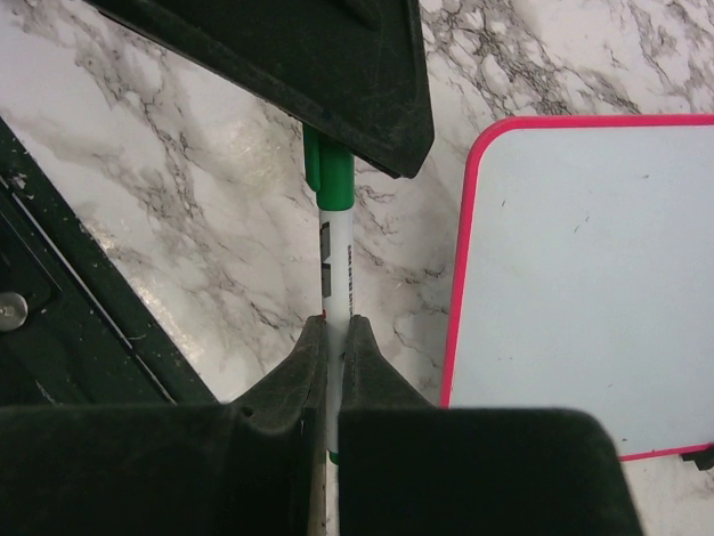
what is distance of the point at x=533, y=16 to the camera Around 16.7 in.
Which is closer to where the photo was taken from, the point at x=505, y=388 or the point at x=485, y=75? The point at x=505, y=388.
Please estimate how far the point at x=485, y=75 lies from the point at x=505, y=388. Around 11.0 in.
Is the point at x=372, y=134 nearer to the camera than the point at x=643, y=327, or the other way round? The point at x=372, y=134.
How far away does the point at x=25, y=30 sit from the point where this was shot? Around 14.0 in.
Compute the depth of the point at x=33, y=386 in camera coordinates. Around 13.2 in.
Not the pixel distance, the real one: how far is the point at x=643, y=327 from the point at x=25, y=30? Around 20.5 in.
